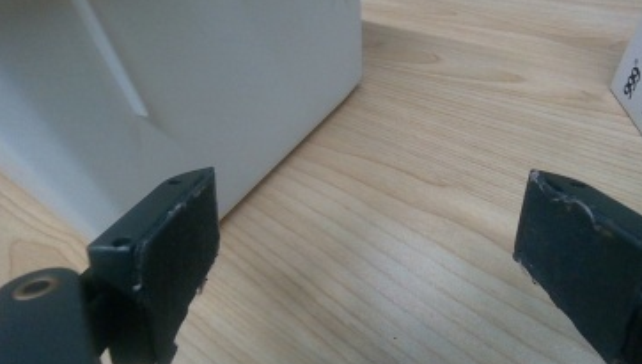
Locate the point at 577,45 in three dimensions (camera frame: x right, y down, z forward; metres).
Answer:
(0.156, -0.083, 0.227)

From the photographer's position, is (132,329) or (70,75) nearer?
(132,329)

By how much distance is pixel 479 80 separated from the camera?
0.21 meters

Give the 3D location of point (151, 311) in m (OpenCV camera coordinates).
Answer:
(-0.028, 0.022, 0.065)

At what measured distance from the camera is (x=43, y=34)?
3.34 inches

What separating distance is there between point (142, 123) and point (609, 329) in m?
0.12

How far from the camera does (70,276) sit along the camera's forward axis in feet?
0.20

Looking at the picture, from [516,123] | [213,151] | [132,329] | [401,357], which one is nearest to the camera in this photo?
[132,329]

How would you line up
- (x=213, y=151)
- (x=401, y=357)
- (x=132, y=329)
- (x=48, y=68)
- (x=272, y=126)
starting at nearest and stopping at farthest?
(x=132, y=329) → (x=48, y=68) → (x=401, y=357) → (x=213, y=151) → (x=272, y=126)

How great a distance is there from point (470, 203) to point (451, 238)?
20 mm

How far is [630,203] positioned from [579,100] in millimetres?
68

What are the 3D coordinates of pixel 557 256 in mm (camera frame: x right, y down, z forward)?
(50, 16, 80)

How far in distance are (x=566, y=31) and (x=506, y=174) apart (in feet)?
0.47

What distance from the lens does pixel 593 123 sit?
181mm

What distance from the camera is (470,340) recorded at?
12.3cm

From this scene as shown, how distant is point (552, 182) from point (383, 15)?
0.24 metres

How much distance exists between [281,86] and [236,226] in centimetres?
6.2

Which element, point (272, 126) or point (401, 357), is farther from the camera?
point (272, 126)

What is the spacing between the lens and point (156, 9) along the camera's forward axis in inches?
4.05

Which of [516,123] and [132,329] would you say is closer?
[132,329]

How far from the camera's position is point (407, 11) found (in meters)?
0.29

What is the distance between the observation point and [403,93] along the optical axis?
21.6 centimetres

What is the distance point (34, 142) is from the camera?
9.6cm
